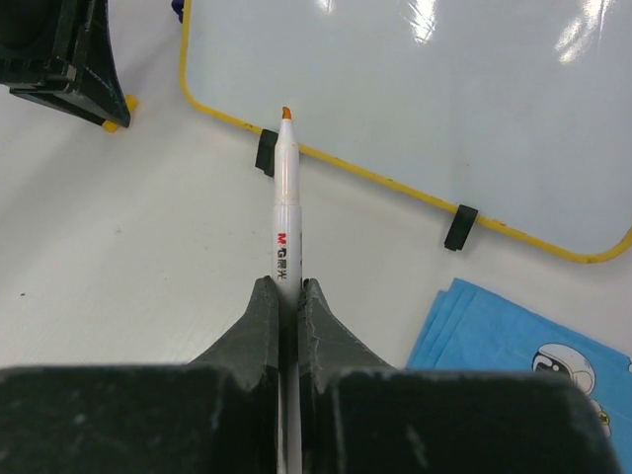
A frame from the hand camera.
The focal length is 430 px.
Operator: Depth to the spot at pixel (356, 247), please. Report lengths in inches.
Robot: 12.8 in.
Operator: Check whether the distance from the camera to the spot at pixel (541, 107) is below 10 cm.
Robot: No.
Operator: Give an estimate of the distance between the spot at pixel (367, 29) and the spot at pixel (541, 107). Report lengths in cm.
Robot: 11.7 cm.
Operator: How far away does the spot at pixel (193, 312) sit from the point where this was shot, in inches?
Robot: 12.1 in.
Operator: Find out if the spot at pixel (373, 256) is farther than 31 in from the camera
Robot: No.
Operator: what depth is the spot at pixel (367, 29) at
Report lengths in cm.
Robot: 27.8 cm.
